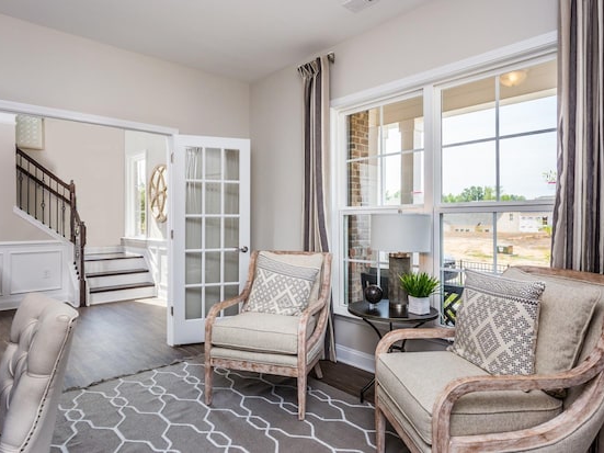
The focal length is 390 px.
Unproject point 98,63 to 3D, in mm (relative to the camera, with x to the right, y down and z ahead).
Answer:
(-1740, -1392, 3261)

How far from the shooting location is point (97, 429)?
2.16 meters

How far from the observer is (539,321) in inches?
68.3

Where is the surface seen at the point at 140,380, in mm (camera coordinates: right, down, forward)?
(-1200, 1141, 2852)

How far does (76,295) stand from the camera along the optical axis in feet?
17.9

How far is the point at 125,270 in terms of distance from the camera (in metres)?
6.21

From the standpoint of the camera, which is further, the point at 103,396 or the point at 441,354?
the point at 103,396

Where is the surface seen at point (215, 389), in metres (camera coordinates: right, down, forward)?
(-0.61, 1.15, 2.70)

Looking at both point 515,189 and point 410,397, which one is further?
point 515,189

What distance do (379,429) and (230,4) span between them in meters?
2.83

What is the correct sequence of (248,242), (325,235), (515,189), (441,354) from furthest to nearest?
(248,242)
(325,235)
(515,189)
(441,354)

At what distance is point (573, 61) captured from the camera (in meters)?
2.04

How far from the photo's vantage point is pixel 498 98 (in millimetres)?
2520

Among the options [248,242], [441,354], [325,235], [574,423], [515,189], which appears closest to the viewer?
[574,423]

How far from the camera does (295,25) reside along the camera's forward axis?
3015 millimetres

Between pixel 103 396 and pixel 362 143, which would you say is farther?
pixel 362 143

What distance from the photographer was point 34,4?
2.68m

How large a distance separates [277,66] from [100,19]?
1.58 metres

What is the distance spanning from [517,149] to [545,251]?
0.64 metres

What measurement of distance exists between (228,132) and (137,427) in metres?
2.95

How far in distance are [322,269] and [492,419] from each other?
5.42 ft

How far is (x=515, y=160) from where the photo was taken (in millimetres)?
2432

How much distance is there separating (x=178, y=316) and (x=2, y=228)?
3.51 meters
